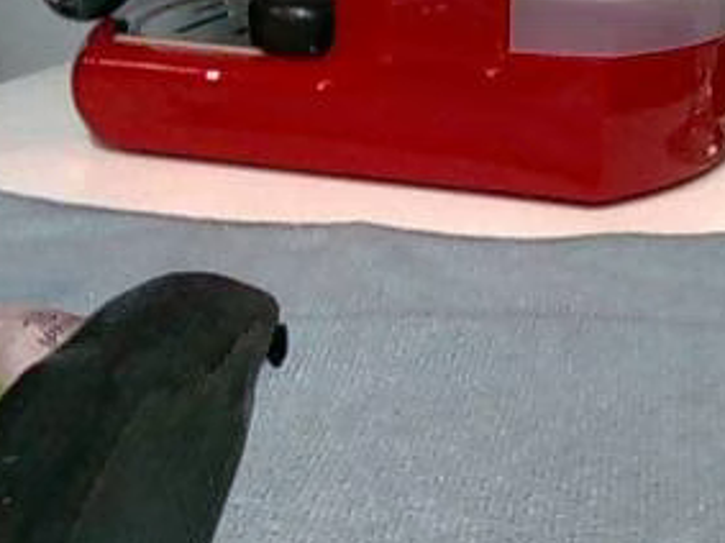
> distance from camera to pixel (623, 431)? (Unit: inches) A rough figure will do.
~8 inches.
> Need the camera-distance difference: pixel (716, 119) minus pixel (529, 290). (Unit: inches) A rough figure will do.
~4 inches.
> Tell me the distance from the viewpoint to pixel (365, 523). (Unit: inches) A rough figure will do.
~7 inches.
